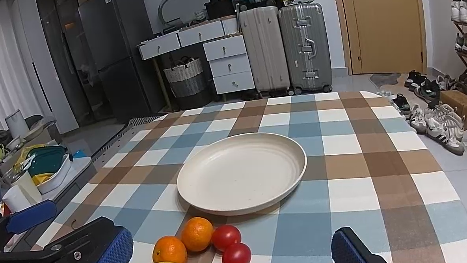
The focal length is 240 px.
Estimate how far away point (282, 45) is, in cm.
170.3
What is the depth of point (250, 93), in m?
2.030
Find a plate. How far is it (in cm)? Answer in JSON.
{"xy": [241, 174], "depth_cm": 38.1}
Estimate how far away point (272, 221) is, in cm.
28.9
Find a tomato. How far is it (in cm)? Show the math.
Location: (226, 235)
Endpoints: (213, 243), (238, 229)
Span in the image = √((238 - 213)² + (243 - 229)²) = 29 px
Real span ≈ 3.2 cm
Depth = focal length · real span / span in the image = 240 · 3.2 / 29 = 26.5 cm
